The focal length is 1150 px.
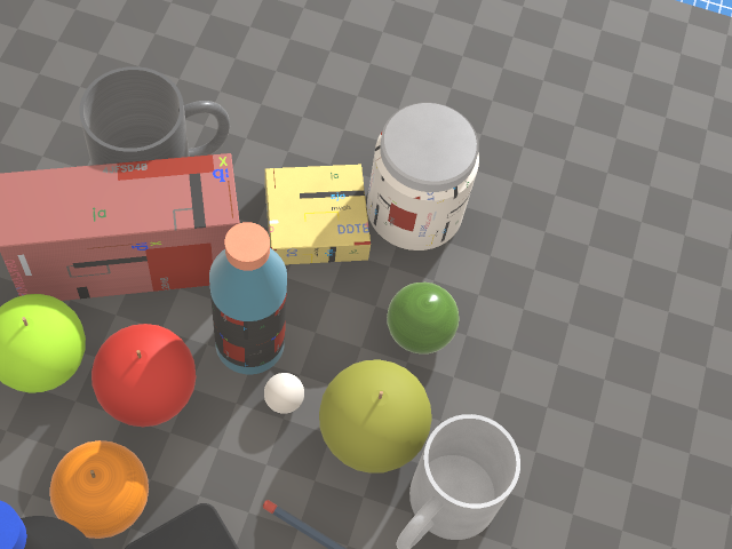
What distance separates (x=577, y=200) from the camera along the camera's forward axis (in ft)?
3.286

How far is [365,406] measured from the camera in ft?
2.688

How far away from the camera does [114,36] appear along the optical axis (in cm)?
104.2

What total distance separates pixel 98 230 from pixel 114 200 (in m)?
0.027

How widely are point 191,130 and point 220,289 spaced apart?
0.251 m

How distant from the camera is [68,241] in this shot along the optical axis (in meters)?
0.838

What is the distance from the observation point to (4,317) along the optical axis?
840 mm

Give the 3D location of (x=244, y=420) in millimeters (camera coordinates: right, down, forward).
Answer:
(-94, 112, 887)

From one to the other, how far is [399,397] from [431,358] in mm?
104

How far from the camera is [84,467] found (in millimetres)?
797

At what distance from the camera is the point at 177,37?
1047mm

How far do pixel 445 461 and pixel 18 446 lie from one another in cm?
32.2

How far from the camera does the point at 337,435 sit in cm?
82.6

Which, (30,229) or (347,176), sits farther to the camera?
(347,176)

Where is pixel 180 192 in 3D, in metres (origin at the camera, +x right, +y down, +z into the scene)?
(-0.139, -0.061, 0.861)

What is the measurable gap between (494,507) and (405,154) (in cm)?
27.3

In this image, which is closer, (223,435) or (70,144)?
(223,435)

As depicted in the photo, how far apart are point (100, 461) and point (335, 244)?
0.258m

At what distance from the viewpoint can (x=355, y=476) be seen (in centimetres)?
87.4

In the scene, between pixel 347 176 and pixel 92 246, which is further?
pixel 347 176

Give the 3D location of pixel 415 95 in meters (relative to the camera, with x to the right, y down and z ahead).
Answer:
(0.045, -0.162, 1.039)
